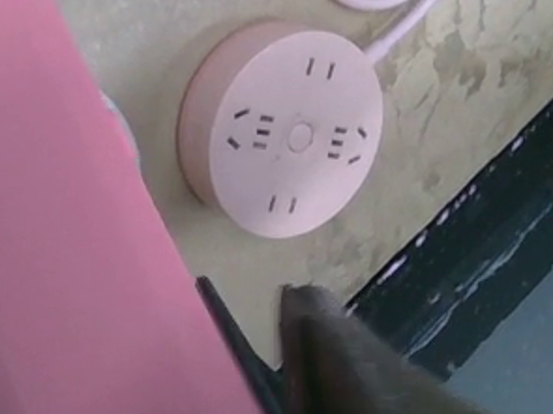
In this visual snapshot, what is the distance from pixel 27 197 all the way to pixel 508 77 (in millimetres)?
441

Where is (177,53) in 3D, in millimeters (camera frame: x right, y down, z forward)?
(-45, -69, 358)

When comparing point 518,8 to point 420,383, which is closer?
point 420,383

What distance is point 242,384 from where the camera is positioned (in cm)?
9.7

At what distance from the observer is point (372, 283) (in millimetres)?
489

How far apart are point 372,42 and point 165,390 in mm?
338

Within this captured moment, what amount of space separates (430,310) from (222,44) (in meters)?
0.24

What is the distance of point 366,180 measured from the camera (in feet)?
1.50

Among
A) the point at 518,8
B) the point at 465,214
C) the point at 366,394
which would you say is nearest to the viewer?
the point at 366,394

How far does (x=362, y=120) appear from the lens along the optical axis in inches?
15.71

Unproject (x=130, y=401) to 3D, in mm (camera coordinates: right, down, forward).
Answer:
(-17, 22, 92)

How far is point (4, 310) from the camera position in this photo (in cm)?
9.5

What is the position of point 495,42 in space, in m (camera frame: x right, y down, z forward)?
(0.127, -0.097, 0.479)

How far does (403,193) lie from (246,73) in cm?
16.4

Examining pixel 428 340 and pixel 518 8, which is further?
pixel 428 340

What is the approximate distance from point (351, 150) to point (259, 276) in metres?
0.09

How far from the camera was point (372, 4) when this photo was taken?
0.41 metres

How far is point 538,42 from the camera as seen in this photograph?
503 mm

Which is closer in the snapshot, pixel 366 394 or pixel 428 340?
pixel 366 394

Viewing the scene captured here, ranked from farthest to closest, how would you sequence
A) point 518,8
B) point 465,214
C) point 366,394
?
point 465,214 > point 518,8 > point 366,394

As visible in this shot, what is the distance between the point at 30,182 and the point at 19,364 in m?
0.02

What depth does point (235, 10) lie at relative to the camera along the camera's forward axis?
368 mm

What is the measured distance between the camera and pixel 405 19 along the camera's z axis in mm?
413
